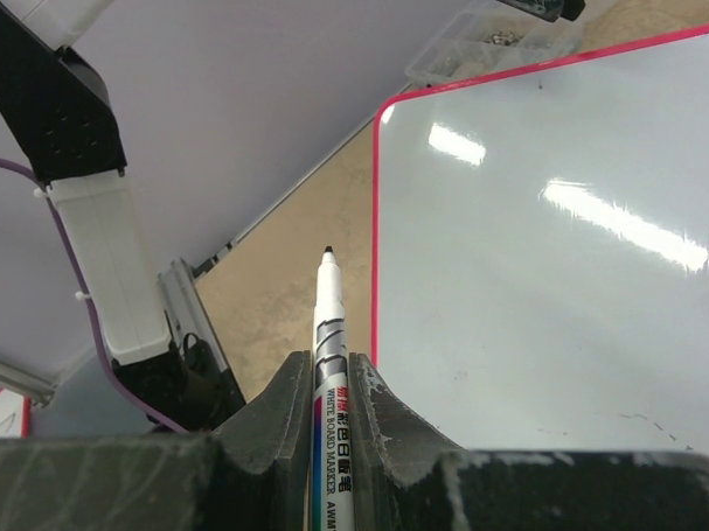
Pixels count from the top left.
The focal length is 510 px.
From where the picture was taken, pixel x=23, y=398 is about 31.2 inches away.
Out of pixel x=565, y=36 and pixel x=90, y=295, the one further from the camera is pixel x=565, y=36.
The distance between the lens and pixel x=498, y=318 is 14.5 inches.
